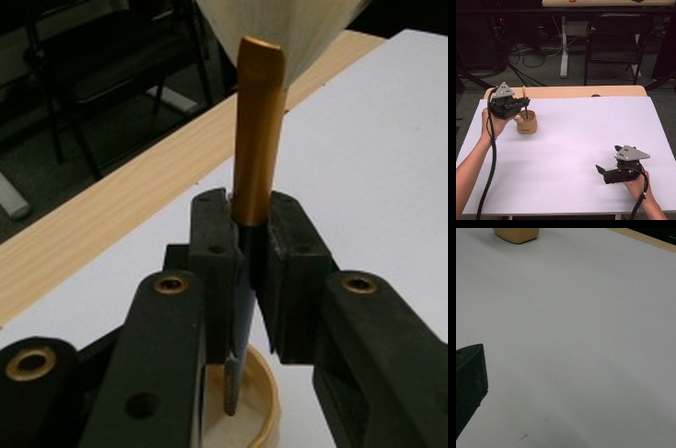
Q1. How far away from the viewer does the brush located at (258, 141) sit?
A1. 9cm.

Q2. Tell me the distance from the viewpoint to the point at (260, 325).
A2. 27cm.

Q3. Can you tell if the point at (359, 150) is more than 18cm away from the camera? Reply YES or NO.
A3. YES.

Q4. Estimate the distance from the camera to the point at (318, 355).
A4. 9cm.

Q5. depth of the point at (350, 133)
A5. 40cm.

Q6. Any idea how far the point at (260, 325) is from the brush located at (258, 141)?
A6. 21cm.

